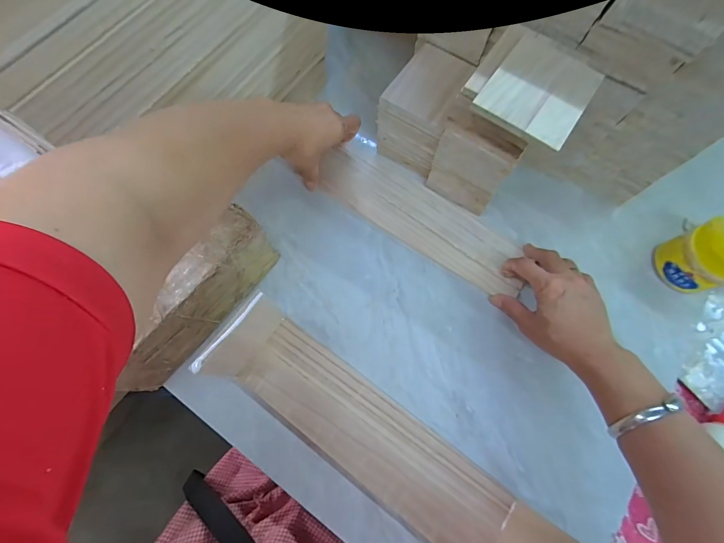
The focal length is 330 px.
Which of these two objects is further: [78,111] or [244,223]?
[244,223]

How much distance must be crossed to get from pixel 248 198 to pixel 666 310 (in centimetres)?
56.6

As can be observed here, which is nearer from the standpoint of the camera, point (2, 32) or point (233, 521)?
point (2, 32)

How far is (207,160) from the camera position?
0.208 metres

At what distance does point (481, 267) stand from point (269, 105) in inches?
12.32

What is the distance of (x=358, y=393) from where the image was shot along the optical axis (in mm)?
385

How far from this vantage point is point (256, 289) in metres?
0.420

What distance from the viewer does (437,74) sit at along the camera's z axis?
414 millimetres

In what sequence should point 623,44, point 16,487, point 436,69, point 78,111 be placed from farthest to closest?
point 436,69, point 623,44, point 78,111, point 16,487

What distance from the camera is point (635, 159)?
41.9 cm

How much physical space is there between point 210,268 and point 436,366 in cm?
27.8

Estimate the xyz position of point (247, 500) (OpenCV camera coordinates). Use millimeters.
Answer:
(-143, 285, 413)

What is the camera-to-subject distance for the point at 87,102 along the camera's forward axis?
0.803 feet

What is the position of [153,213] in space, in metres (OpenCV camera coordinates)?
(-0.101, -0.028, 0.162)

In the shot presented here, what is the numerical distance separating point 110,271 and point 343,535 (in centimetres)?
36.0

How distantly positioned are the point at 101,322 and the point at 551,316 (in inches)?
14.42

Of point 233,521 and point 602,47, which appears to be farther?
point 233,521

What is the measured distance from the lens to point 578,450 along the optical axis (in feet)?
1.253

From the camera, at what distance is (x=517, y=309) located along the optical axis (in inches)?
15.43

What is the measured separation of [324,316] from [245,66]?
294 mm

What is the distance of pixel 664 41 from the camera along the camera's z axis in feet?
0.994

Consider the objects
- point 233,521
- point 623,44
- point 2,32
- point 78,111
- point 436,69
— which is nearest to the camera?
point 2,32

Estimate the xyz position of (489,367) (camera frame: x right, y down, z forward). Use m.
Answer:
(0.155, 0.117, 0.406)
